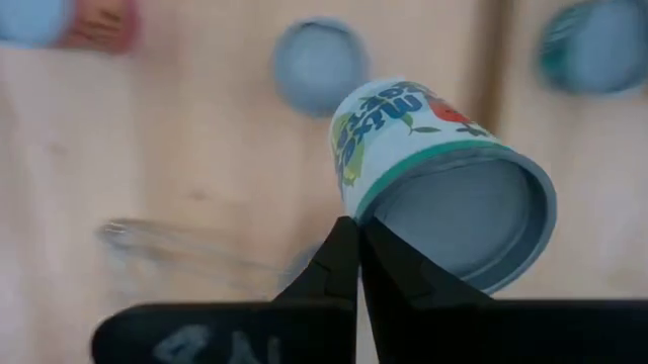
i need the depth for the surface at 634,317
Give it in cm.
Roughly 3.4 cm
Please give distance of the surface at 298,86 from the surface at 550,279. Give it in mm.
Roughly 270 mm
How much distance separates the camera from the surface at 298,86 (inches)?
Roughly 8.8 in
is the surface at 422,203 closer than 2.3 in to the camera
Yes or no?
No
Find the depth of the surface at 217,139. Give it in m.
Roughly 0.278 m
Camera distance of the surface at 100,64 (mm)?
Roughly 256 mm
